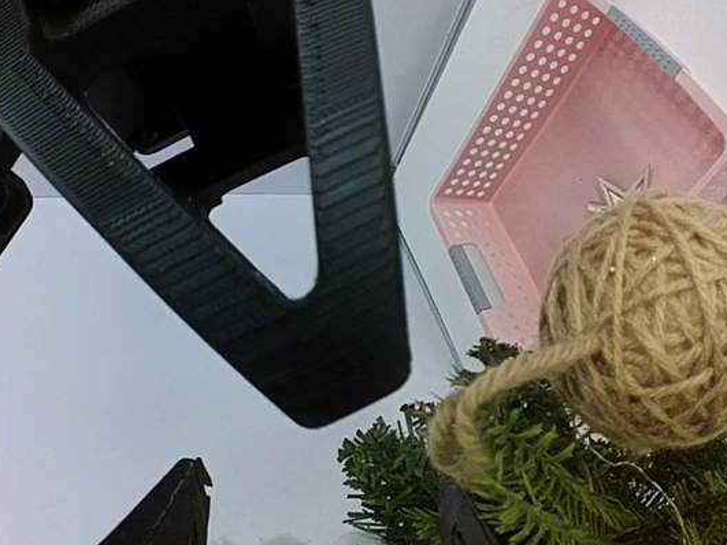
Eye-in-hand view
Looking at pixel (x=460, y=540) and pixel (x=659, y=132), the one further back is pixel (x=659, y=132).
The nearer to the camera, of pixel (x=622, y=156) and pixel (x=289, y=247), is pixel (x=622, y=156).
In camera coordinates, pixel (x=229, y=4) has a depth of 0.058 m.
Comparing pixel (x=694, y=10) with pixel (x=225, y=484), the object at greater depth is pixel (x=225, y=484).
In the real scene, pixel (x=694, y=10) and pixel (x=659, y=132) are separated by 0.112 m, point to point.
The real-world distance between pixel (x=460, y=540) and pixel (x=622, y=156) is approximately 0.390 m.
